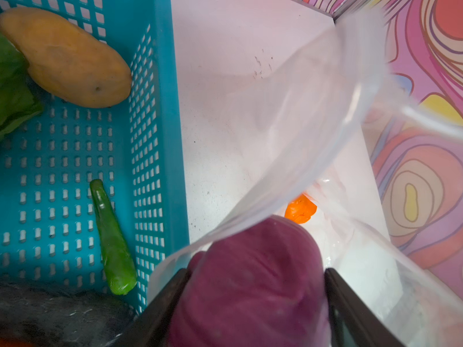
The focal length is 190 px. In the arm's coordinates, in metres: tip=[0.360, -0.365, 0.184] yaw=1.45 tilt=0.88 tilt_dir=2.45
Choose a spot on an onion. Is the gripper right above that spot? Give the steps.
Onion: pixel (246, 279)
Where the gripper would land: (253, 282)
Gap right in the image ≈ -0.015 m
Gap up in the image ≈ 0.006 m
Image right, in the arm's axes = (cos(yaw), sin(yaw)) = (cos(1.45), sin(1.45)) = (0.121, 0.993)
Image up, in the arm's axes = (-sin(yaw), cos(yaw)) = (-0.993, 0.121)
Move = gap right × image right + gap up × image up = -0.015 × (0.121, 0.993) + 0.006 × (-0.993, 0.121) = (-0.008, -0.014) m
Goal = tip + move = (0.360, -0.365) + (-0.008, -0.014) = (0.352, -0.379) m
Distance to move = √((-0.008)² + (-0.014)²) = 0.016 m
Lined up (within 0.02 m)? 0.016 < 0.02, so yes
